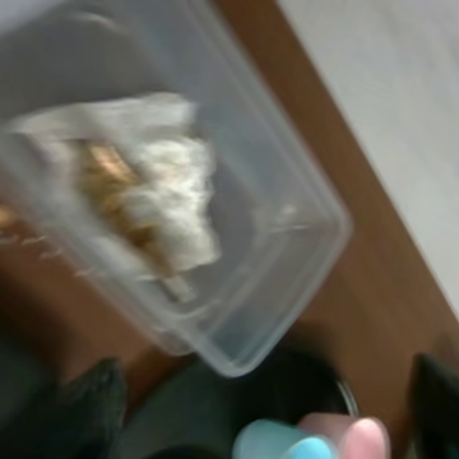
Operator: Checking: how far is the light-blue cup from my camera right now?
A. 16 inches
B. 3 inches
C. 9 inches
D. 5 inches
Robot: A.
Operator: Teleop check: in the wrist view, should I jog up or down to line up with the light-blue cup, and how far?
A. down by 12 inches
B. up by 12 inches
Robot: A.
